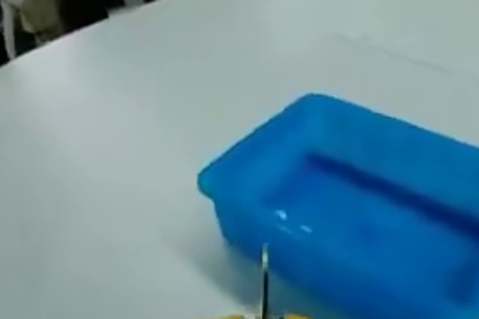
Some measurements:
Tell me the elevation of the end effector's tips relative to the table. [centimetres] 7.1 centimeters
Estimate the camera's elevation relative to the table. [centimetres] 19.4 centimeters
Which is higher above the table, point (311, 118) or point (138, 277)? point (311, 118)
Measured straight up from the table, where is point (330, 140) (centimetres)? 2.2 centimeters
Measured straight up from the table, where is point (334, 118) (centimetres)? 4.1 centimeters
